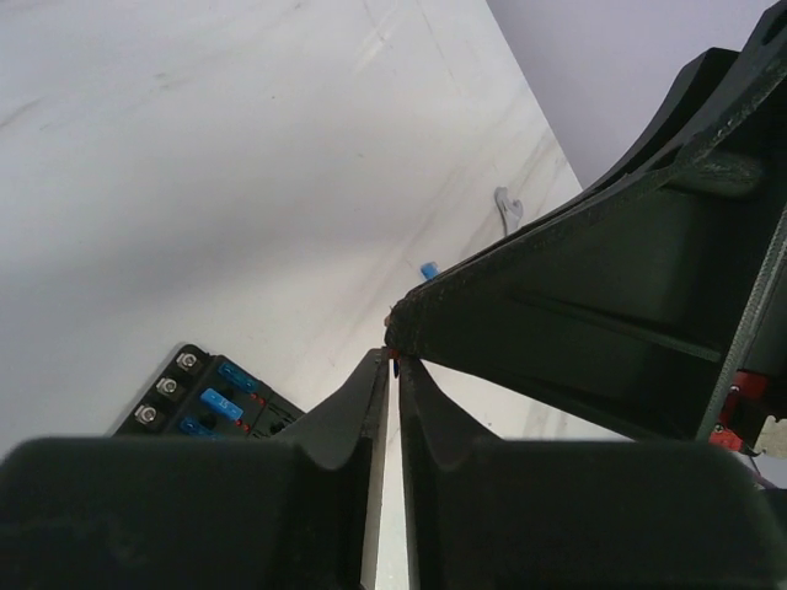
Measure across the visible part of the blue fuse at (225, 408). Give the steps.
True size ≈ 1.9 cm
Opposite edges: (203, 392), (239, 418)
Size in the image = √((239 − 203)² + (418 − 392)²) = 44 px
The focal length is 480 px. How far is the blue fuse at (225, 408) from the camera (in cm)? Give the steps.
Depth = focal length × true size ÷ size in the image = 480 × 1.9 ÷ 44 = 20.7 cm
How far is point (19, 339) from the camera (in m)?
0.19
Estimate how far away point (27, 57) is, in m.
0.23
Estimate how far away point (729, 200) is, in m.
0.10
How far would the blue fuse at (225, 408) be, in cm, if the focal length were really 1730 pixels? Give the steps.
Depth = focal length × true size ÷ size in the image = 1730 × 1.9 ÷ 44 = 74.7 cm
